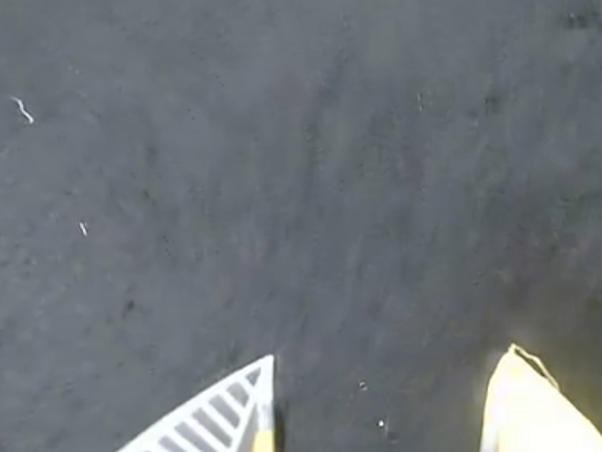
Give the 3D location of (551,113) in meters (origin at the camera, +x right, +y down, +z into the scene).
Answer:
(0.088, -0.040, 0.249)

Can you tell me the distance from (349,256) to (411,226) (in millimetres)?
24

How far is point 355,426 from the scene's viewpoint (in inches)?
9.63

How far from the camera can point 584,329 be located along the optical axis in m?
0.242

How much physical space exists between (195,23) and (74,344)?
0.124 meters

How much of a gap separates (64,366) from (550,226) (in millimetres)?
181

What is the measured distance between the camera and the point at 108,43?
0.855 ft

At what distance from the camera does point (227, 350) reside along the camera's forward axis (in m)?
0.250

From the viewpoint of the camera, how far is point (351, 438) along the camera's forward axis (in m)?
0.245

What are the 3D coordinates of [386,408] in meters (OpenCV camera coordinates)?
(0.030, 0.065, 0.244)

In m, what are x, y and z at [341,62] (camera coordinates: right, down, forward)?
(0.015, -0.058, 0.255)

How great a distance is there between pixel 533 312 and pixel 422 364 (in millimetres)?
43

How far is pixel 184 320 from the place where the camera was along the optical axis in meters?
0.252

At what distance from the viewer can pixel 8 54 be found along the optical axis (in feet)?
0.861

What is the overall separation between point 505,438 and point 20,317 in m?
0.200

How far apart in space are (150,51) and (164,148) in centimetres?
3.5

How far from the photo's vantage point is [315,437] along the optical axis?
24.5 cm

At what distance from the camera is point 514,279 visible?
0.244 meters
